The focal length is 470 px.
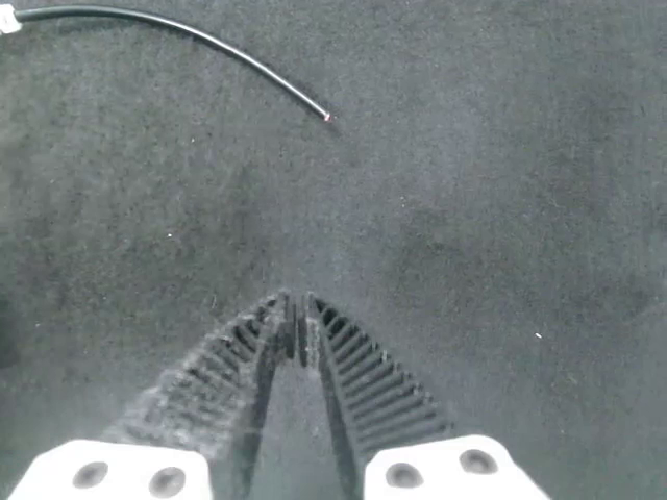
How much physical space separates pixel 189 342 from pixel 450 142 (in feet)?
0.431

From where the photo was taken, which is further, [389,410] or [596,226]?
[596,226]

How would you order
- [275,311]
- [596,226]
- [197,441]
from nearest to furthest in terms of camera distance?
1. [197,441]
2. [275,311]
3. [596,226]

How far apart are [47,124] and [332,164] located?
0.363ft

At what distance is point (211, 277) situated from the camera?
0.184m

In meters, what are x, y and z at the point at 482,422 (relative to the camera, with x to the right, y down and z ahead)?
(0.062, 0.072, 0.190)

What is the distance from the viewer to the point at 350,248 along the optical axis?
0.621 ft

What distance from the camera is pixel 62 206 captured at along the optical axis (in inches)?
7.14

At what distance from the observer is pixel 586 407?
0.193 metres

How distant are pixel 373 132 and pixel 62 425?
0.539ft

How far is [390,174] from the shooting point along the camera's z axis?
7.57 inches

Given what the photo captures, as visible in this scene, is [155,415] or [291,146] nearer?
[155,415]

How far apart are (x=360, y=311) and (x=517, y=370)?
0.068 meters

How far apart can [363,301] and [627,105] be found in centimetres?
14.1

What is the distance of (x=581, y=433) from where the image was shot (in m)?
0.193

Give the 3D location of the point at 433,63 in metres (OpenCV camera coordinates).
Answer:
(0.044, -0.074, 0.196)

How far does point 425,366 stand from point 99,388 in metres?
0.126

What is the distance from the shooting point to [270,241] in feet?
0.613

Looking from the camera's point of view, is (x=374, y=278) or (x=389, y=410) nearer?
(x=389, y=410)

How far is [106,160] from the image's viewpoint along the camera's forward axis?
7.23 inches

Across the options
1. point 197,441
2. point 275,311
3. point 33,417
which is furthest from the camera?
point 33,417

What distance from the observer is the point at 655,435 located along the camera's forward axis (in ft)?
0.640

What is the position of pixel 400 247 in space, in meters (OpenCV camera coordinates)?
(0.030, 0.002, 0.191)
